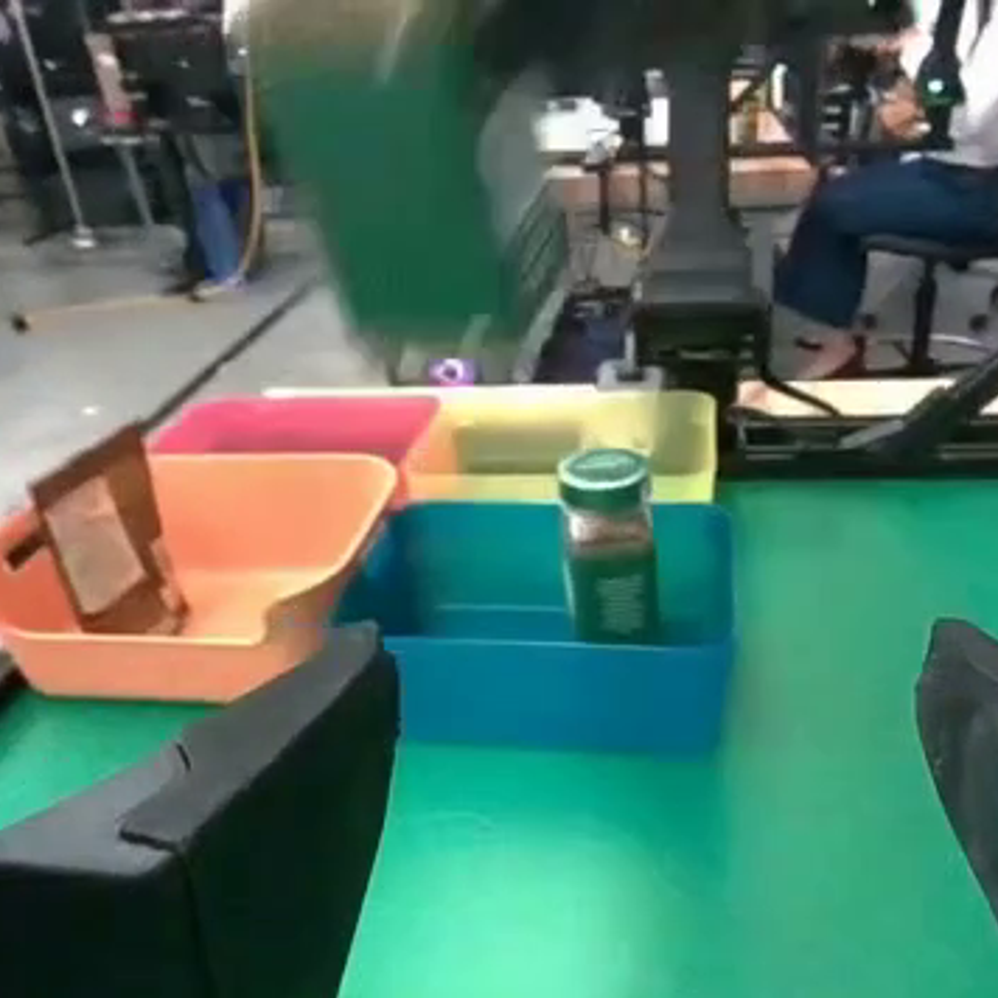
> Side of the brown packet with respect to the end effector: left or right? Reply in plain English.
Pretty sure it's left.
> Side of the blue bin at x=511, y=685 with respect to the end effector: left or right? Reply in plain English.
Pretty sure it's left.
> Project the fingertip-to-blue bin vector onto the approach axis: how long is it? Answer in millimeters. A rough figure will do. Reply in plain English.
About 270 mm, forward only.
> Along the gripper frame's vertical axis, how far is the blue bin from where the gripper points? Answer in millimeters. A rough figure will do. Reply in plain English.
Go 162 mm down.
